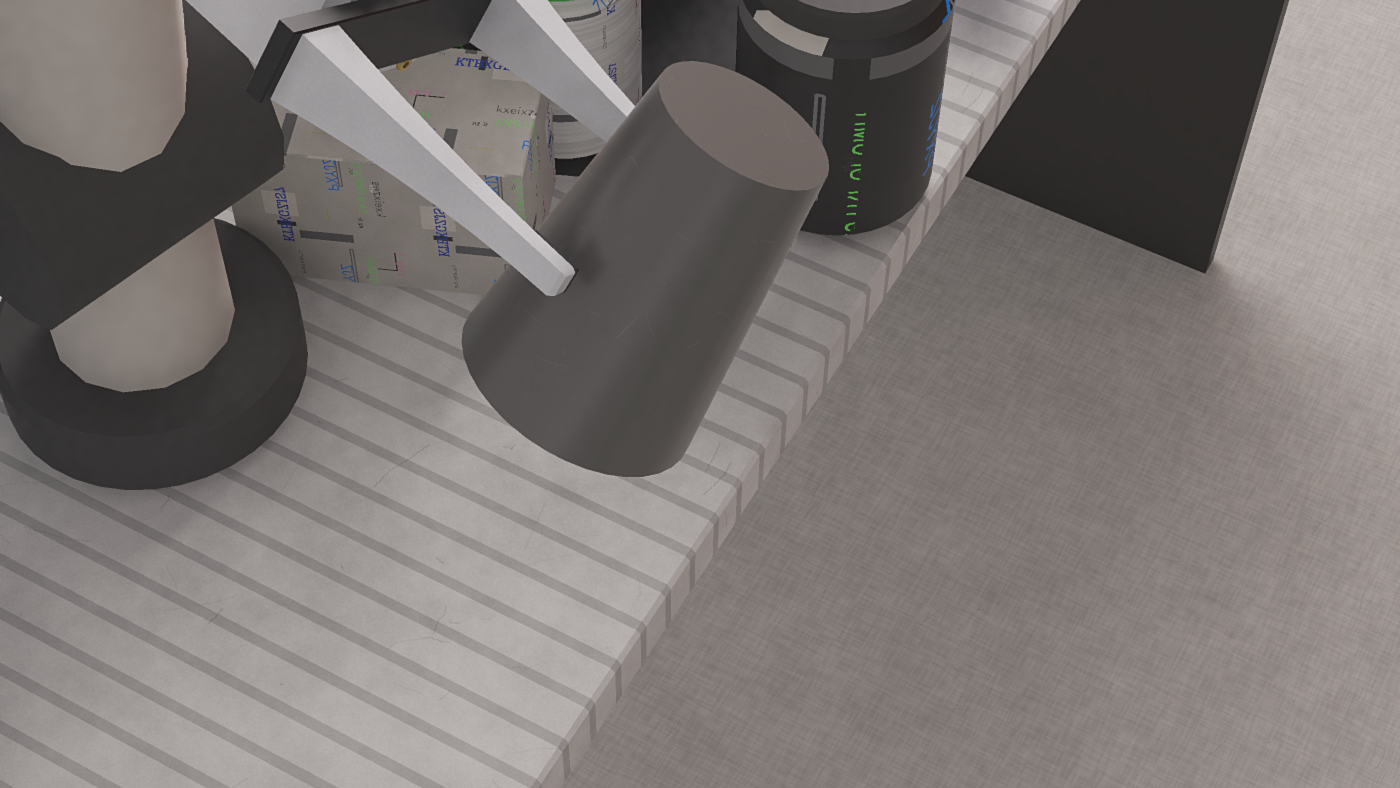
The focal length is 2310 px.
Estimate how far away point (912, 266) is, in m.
2.02
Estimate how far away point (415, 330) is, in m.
0.99
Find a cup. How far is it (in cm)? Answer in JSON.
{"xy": [651, 274], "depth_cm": 57.1}
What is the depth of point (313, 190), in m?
0.96
